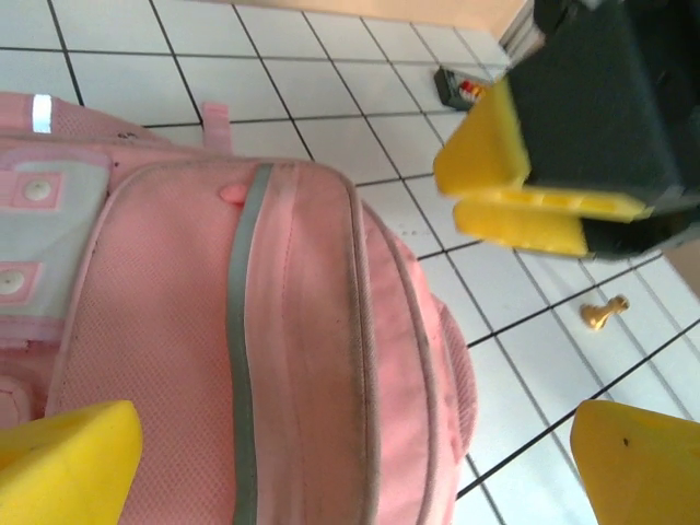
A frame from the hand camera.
Which one's nearer, the spot at x=148, y=282 or the spot at x=459, y=325?
the spot at x=148, y=282

Compute the norm of the vector from the spot at x=695, y=179 to the spot at x=76, y=391.
0.227 meters

I'd like the distance from the camera to the spot at x=523, y=38.
0.811 meters

Between the spot at x=695, y=179 and the spot at x=611, y=392, what's closest to the camera?
the spot at x=695, y=179

In the actual world, the spot at x=419, y=258 is how far from the spot at x=459, y=325?
0.079 meters

What's the z-distance of the spot at x=419, y=258 from the camera?
0.450 meters

I'd like to know the distance between the spot at x=611, y=392 and the spot at x=148, y=282.
0.474 meters

